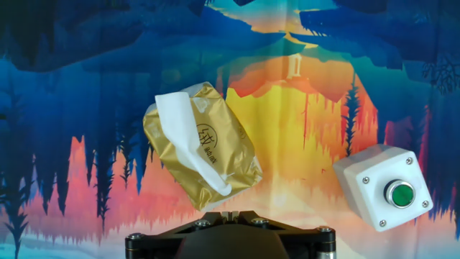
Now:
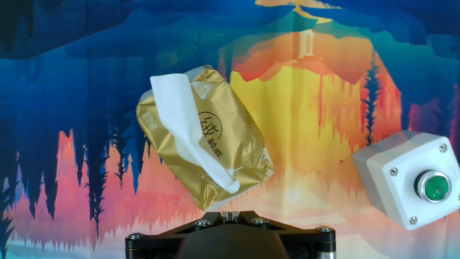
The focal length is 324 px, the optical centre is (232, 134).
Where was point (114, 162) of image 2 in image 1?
[120, 165]
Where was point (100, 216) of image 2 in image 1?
[106, 214]
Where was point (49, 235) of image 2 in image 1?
[60, 230]
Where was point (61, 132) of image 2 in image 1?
[73, 138]
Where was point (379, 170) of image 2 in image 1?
[354, 178]
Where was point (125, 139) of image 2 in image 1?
[131, 146]
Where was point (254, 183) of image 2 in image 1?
[245, 188]
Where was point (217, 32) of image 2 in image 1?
[216, 53]
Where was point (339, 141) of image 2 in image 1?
[322, 152]
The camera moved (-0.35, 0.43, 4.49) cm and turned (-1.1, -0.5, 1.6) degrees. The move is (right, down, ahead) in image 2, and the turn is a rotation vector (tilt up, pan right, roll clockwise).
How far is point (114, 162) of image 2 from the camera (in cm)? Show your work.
Match in image 1: (120, 165)
Lens distortion: small
With the camera's turn undone = (120, 165) rotated by (1.1, 0.5, -1.6) degrees = (124, 162)
Disparity in x = 124 - 114 = 10 px
Pixels from centre = 124 - 232 = -108 px
Depth = (focal length · move right - pixels from centre · move ahead) / disparity = (324 · (-0.35) - (-108) · 4.49) / 10 = (-113.4 - (-484.92)) / 10 = 371.52 / 10 = 37.2 cm
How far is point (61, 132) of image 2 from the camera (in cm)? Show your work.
Match in image 1: (73, 138)
Lens distortion: small
With the camera's turn undone = (73, 138) rotated by (1.1, 0.5, -1.6) degrees = (77, 136)
Disparity in x = 77 - 61 = 16 px
Pixels from centre = 77 - 232 = -155 px
Depth = (focal length · move right - pixels from centre · move ahead) / disparity = (324 · (-0.35) - (-155) · 4.49) / 16 = (-113.4 - (-695.95)) / 16 = 582.55 / 16 = 36.4 cm
